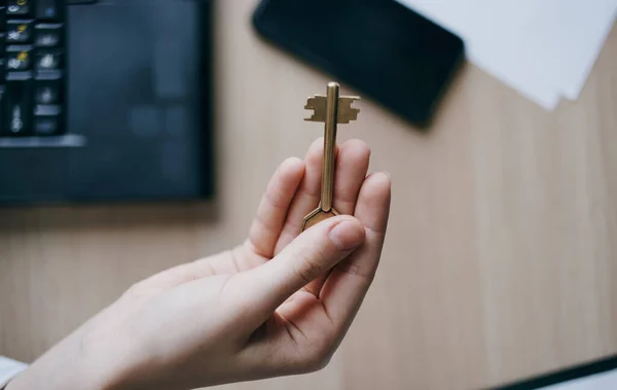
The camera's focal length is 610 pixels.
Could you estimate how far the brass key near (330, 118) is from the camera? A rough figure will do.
It's 27 centimeters away.
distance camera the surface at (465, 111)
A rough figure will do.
It's 38 centimeters away.
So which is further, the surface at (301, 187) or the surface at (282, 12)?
That would be the surface at (282, 12).
